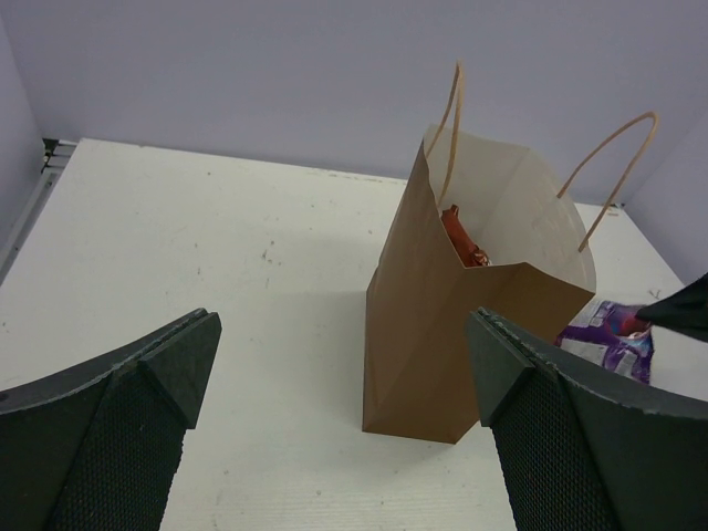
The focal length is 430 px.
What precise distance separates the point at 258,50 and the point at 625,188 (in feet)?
2.784

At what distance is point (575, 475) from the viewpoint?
6.5 centimetres

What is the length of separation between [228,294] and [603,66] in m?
0.729

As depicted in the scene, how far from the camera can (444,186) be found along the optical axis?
466 millimetres

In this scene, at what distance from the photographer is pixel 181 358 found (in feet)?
0.406

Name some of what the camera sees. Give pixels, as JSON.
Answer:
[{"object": "paper bag", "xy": [465, 332]}]

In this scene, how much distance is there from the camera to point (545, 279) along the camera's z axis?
1.010ft

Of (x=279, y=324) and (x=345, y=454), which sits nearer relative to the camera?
(x=345, y=454)

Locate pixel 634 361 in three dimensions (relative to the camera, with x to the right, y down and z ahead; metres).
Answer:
(0.334, 0.112, 0.521)

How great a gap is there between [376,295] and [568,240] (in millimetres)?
219

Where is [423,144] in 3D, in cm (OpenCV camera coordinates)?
(5.8, -11.7, 40.4)

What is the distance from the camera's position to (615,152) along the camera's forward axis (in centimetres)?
88.9

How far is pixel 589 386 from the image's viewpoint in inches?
3.07

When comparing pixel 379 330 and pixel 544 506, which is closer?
pixel 544 506

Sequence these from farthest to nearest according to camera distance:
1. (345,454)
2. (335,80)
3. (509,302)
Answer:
(335,80), (345,454), (509,302)

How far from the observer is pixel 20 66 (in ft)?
1.975

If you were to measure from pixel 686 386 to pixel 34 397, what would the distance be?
31.97 inches

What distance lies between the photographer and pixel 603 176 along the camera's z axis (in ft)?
3.070
